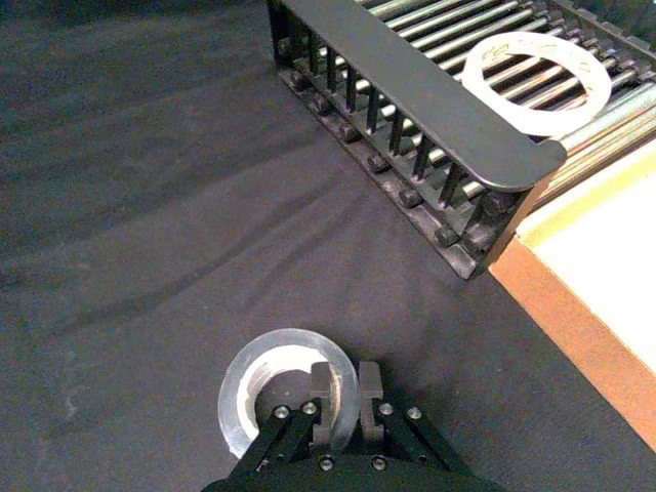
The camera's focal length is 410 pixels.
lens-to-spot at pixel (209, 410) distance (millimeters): 188
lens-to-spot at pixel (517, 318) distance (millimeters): 207
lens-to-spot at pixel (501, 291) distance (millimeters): 215
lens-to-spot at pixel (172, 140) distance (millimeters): 280
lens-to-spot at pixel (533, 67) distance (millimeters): 293
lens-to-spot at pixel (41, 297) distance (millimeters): 222
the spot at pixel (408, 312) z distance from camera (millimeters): 210
